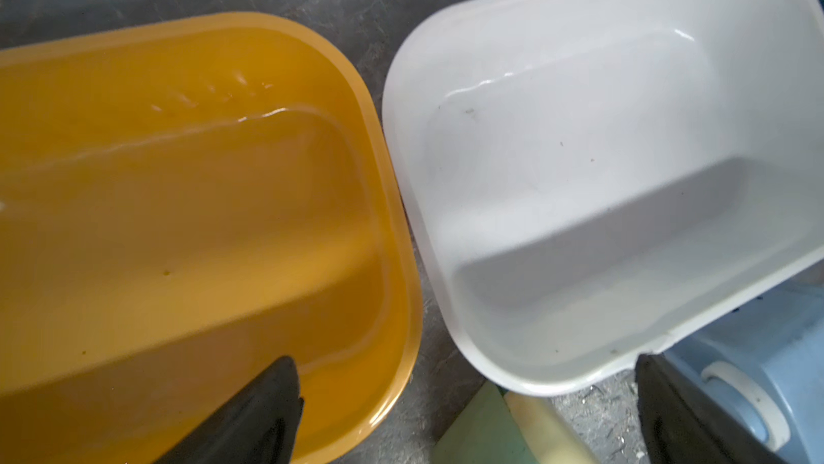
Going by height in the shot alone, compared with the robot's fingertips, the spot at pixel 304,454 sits lower.
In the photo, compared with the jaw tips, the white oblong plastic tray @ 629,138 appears higher.
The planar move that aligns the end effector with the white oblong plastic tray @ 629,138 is 11.2 centimeters right and 1.1 centimeters up.
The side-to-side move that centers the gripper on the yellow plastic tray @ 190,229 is 14.3 centimeters left.
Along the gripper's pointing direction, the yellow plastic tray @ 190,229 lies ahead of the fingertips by 8.7 centimeters.
